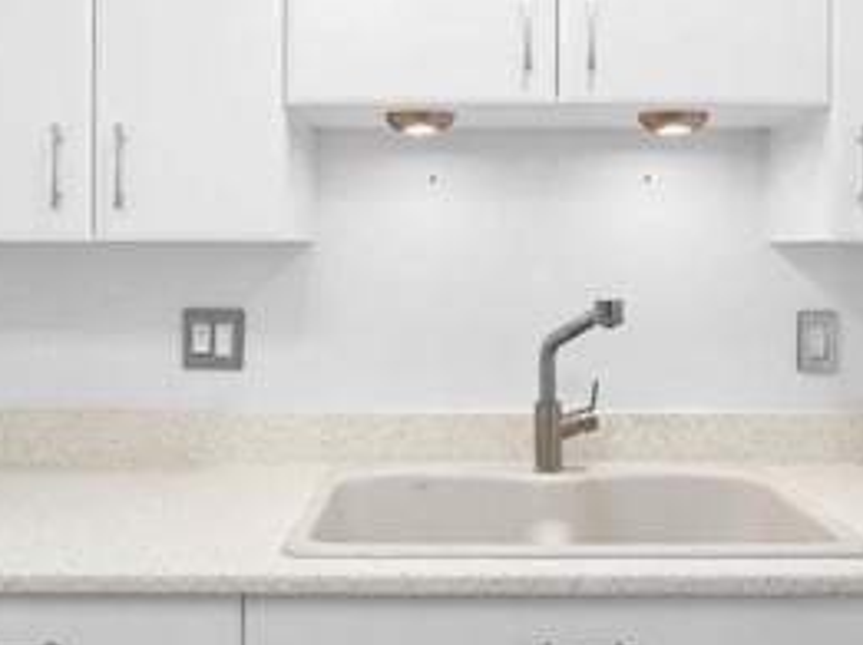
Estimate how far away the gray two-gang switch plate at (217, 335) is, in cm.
227.5
